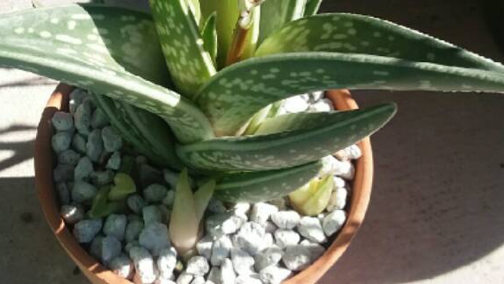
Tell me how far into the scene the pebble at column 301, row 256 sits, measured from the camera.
23.2 inches.
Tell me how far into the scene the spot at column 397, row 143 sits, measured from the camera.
29.0 inches.
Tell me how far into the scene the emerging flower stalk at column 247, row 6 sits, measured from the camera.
19.4 inches.
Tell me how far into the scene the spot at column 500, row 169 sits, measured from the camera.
28.7 inches.
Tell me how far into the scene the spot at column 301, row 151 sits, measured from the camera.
20.1 inches.
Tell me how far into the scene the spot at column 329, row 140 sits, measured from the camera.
19.7 inches.
